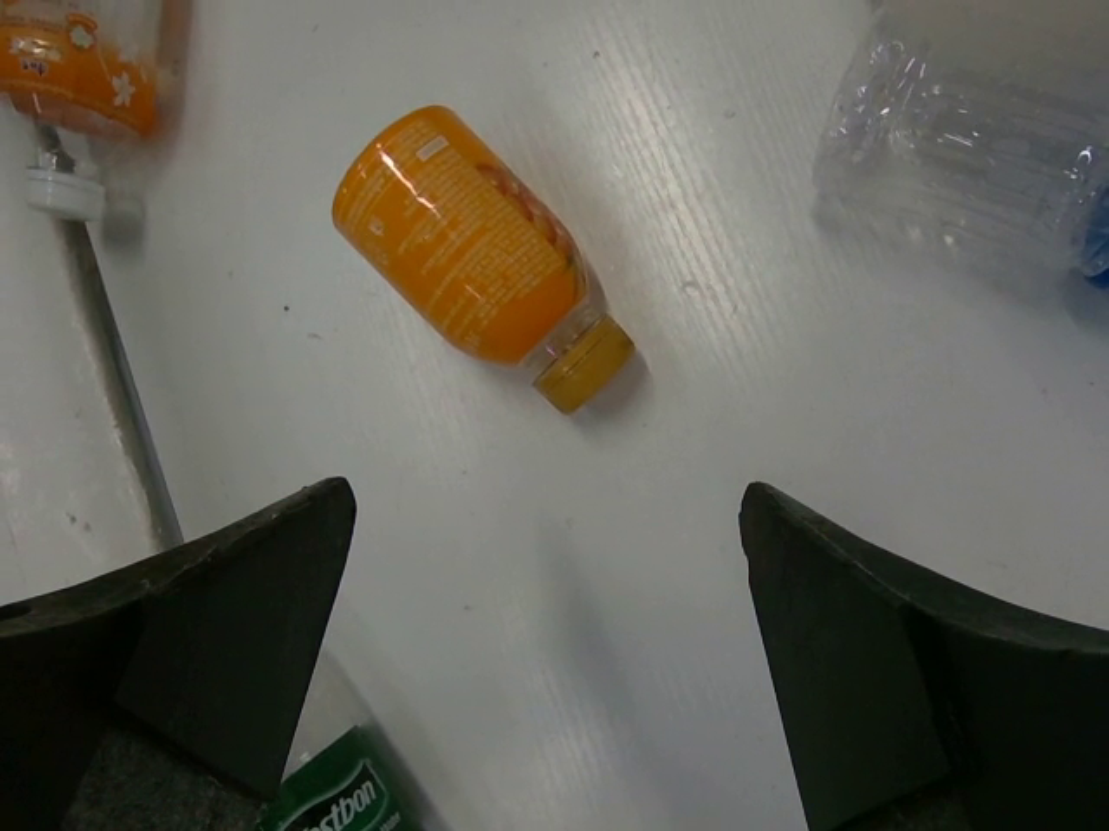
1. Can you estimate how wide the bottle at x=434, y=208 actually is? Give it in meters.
My estimate is 0.059m.
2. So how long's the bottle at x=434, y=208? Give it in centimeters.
close to 11.5cm
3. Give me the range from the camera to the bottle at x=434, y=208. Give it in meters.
It's 0.230m away.
